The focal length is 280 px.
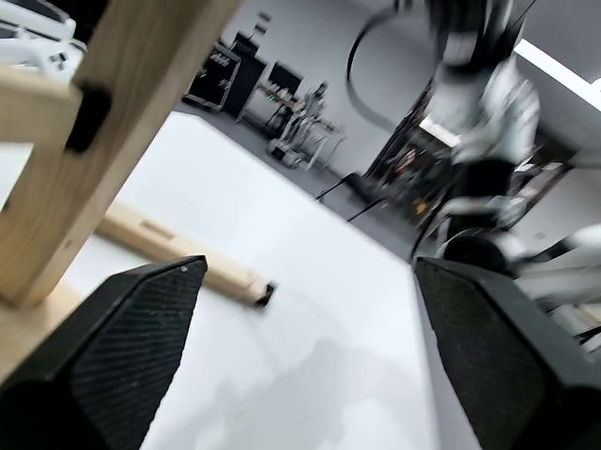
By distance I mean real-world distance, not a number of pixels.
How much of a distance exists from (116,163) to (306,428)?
0.689 feet

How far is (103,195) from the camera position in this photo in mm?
138

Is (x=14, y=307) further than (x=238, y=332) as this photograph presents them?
No

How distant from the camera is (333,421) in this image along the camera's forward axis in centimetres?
23.0

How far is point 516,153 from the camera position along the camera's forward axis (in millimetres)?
281

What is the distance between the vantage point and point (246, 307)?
279 mm

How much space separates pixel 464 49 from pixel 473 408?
0.267 meters

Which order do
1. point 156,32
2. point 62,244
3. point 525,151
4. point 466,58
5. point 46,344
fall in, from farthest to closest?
1. point 525,151
2. point 466,58
3. point 62,244
4. point 156,32
5. point 46,344

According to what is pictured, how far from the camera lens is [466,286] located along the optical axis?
0.214ft

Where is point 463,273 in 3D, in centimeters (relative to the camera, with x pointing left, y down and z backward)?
(-3.8, 0.7, -6.9)

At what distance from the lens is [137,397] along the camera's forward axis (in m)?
0.060

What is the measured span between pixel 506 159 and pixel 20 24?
73.4cm

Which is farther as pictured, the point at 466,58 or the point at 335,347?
the point at 335,347

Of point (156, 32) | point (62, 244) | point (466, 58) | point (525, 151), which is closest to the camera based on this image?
point (156, 32)

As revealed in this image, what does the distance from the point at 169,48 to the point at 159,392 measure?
0.121m

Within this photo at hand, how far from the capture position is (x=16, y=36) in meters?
0.445

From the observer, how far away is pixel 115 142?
0.122m

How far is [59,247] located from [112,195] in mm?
39

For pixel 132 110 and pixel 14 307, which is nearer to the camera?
pixel 132 110

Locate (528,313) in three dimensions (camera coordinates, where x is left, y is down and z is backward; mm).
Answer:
(-43, 13, -55)

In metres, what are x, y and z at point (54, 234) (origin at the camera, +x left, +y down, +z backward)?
(0.125, -0.005, -0.141)

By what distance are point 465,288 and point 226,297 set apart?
0.243 metres

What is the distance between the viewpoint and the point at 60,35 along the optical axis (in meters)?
0.527
